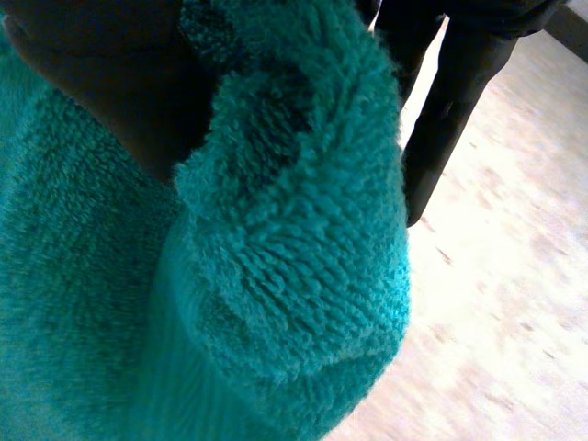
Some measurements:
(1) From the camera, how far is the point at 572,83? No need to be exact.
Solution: 1008 millimetres.
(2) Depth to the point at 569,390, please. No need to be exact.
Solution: It's roughly 574 millimetres from the lens.
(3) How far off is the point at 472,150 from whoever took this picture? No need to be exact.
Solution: That's 763 millimetres.
